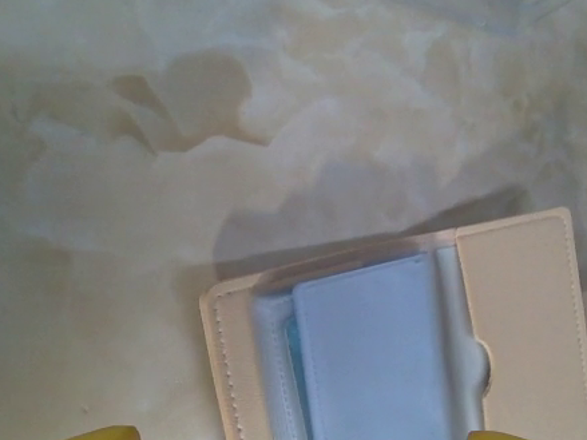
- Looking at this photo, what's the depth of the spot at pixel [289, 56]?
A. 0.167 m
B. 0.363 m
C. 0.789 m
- A
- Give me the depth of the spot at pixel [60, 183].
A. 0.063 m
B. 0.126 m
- B
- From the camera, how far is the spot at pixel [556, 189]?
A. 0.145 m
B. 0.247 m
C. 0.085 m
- B
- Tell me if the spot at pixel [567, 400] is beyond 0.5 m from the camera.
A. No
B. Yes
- A
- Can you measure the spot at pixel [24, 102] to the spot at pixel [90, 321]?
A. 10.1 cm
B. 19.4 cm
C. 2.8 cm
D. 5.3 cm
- D
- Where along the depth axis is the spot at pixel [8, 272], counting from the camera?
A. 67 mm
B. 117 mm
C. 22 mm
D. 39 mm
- B
